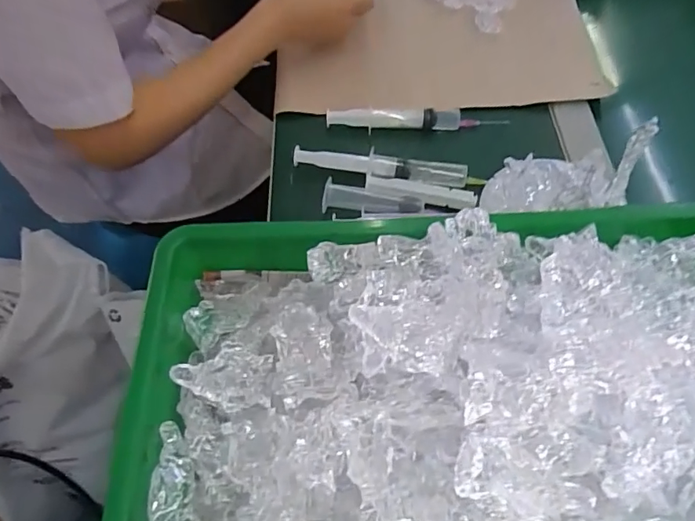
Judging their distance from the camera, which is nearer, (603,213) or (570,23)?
(603,213)

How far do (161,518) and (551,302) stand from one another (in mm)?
253

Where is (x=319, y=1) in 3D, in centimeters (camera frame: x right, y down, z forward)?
(-3.1, -28.9, 56.1)

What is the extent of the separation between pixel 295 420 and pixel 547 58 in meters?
0.696

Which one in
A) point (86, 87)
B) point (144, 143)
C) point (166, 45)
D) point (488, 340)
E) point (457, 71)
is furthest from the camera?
point (457, 71)

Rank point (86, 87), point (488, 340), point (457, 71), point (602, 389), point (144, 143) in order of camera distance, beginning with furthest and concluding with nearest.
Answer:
1. point (457, 71)
2. point (144, 143)
3. point (86, 87)
4. point (488, 340)
5. point (602, 389)

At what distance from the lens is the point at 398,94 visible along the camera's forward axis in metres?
0.823

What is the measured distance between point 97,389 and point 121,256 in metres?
0.214

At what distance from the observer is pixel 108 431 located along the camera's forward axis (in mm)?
832

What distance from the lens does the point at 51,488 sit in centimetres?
94.2

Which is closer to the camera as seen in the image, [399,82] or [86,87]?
[86,87]

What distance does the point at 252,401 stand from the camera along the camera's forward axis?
0.317 m

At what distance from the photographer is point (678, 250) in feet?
1.055

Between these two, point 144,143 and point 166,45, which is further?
point 166,45

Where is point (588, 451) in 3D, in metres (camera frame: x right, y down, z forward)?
(0.127, 0.101, 0.266)

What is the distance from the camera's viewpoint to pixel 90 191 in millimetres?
635

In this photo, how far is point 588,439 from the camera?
0.265 meters

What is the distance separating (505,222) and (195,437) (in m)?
0.257

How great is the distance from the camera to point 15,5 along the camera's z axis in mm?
410

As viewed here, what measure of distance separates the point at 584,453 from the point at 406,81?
65.0 centimetres

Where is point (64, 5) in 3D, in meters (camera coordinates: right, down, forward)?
(-0.236, -0.213, 0.421)

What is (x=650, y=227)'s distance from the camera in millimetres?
368

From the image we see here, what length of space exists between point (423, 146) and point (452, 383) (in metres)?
0.305
